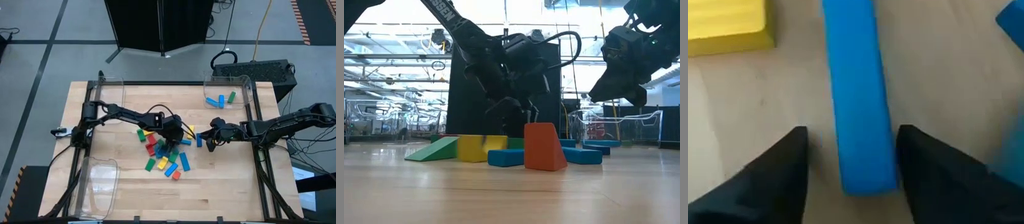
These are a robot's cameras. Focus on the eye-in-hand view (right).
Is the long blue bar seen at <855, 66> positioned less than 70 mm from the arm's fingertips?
yes
